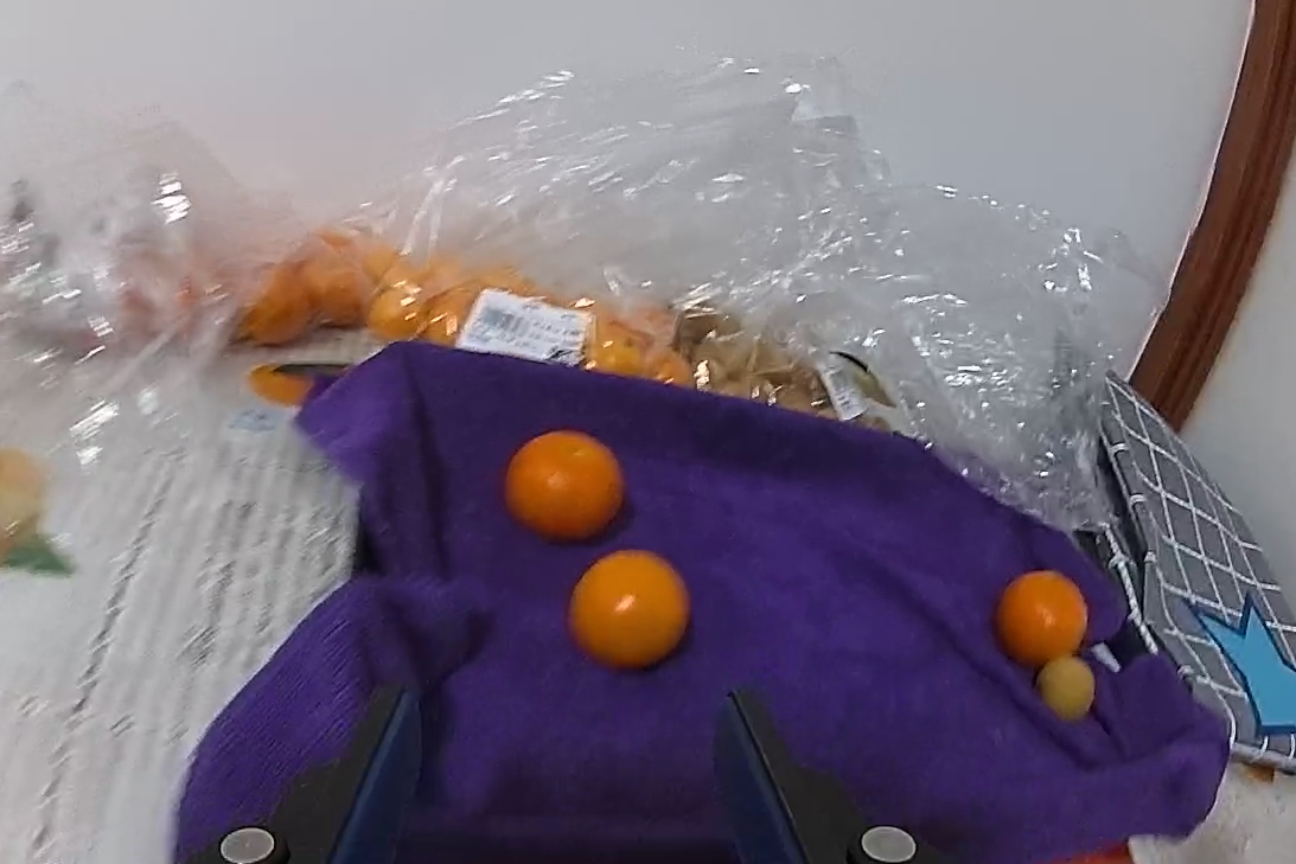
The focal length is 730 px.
Query: Which side of the smaller orange at pixel <1042, 608> would I tap, left or right as seen in the image, to move it farther from the small orange at pixel <627, 614>?
Result: Left
Query: Would moving the gripper leftward in the image take it from the smaller orange at pixel <1042, 608> toward the small orange at pixel <627, 614>?
Result: Yes
